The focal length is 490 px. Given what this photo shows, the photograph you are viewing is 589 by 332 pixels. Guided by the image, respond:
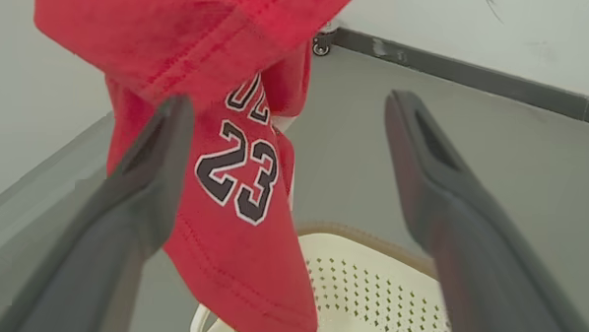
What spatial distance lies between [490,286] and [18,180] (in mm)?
777

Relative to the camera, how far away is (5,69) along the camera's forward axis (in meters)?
0.631

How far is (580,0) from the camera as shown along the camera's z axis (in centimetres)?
55.7

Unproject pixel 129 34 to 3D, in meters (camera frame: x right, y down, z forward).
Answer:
(-0.046, -0.037, 0.132)

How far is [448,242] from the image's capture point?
0.081 m

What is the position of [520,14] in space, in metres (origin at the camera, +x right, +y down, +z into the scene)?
(0.278, -0.188, 0.605)

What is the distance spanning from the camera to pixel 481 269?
0.240 feet

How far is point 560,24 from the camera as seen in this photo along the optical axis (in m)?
0.587

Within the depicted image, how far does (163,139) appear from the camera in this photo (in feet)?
0.325

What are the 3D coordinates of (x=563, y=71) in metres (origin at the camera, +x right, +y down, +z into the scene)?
(0.340, -0.121, 0.630)

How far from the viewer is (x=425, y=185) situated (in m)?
0.085

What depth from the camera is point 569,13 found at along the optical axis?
57.4cm

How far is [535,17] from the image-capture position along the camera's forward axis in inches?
23.51
